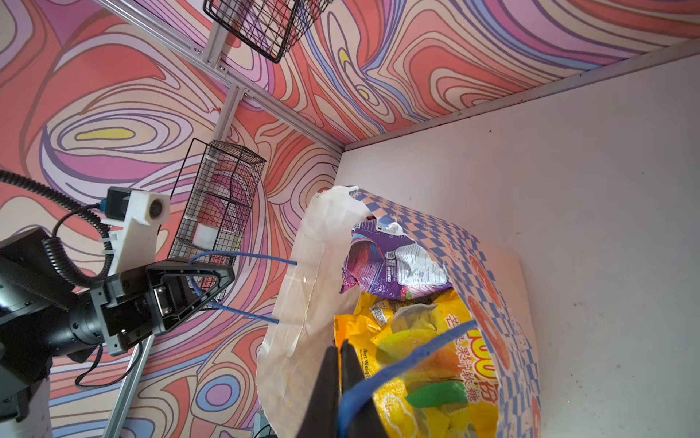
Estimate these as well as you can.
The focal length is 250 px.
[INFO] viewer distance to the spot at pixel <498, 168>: 427 millimeters.
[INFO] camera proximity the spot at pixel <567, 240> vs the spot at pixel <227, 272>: The spot at pixel <227, 272>.
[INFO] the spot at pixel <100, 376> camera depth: 576 millimeters.
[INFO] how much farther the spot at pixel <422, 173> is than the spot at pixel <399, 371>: 467 millimeters.
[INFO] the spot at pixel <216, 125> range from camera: 668 millimeters.
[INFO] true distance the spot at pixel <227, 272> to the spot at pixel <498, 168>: 454 millimeters.
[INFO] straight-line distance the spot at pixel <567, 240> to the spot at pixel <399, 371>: 373 millimeters.
